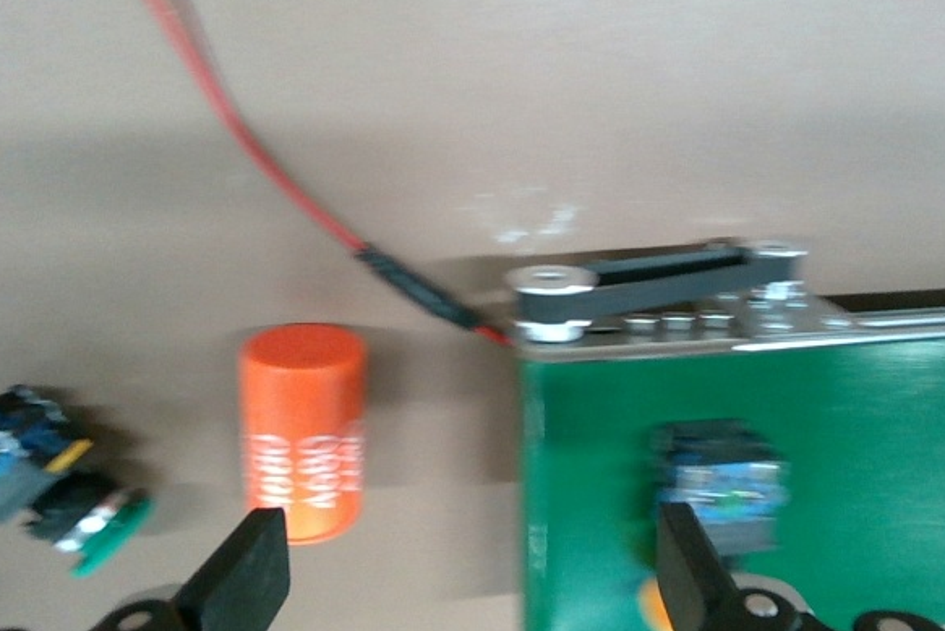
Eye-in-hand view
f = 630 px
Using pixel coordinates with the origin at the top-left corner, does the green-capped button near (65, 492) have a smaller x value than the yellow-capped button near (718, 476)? yes
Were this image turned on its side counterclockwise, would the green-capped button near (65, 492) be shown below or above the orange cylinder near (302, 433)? below
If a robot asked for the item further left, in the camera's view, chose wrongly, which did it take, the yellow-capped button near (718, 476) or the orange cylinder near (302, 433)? the yellow-capped button
